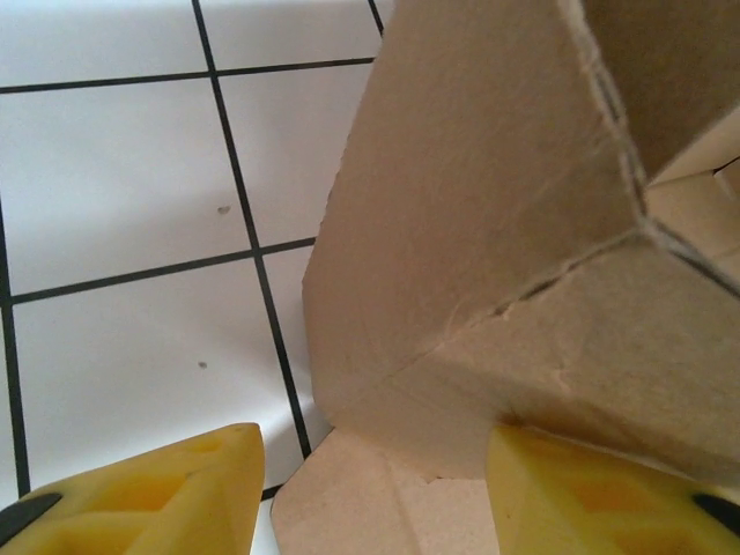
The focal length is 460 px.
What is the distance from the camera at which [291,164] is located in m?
0.226

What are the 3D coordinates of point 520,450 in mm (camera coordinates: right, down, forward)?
(26, 29, 78)

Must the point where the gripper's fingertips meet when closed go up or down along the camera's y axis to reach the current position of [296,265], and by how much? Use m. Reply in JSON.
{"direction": "up", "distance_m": 0.041}

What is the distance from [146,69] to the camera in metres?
0.225

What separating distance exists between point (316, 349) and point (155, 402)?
0.067m

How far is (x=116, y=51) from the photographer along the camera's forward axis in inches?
8.82

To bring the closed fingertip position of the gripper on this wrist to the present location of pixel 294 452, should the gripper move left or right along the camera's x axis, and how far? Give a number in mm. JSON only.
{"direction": "left", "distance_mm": 31}

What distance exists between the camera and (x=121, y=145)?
21.0 cm

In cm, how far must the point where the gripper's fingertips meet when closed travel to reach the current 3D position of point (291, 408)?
10.4

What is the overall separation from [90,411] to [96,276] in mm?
54

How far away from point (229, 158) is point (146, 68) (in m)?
0.064

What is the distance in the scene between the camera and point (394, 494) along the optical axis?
18.7 cm

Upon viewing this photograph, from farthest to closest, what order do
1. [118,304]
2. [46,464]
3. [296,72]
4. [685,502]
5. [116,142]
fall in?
[296,72] > [116,142] > [118,304] > [46,464] > [685,502]

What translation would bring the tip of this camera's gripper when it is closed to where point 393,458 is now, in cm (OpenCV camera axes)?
(0.9, 3.9, 9.4)

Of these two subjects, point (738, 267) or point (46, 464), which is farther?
point (738, 267)

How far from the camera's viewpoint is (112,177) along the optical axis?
204 millimetres

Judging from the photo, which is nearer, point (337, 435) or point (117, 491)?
point (117, 491)

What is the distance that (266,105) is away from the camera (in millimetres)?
233

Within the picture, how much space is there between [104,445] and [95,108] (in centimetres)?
15.2

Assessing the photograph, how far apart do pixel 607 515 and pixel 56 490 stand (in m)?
0.077

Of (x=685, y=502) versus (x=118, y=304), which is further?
(x=118, y=304)

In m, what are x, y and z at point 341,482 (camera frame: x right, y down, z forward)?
(-0.011, 0.082, 0.184)

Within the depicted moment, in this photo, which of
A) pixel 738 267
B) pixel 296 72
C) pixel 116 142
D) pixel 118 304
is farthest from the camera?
pixel 738 267

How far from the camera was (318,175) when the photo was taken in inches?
8.94

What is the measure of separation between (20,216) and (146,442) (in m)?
0.109

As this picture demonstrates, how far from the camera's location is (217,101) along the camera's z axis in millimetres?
228

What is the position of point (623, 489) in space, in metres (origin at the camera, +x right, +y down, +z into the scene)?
(0.039, 0.032, 0.070)
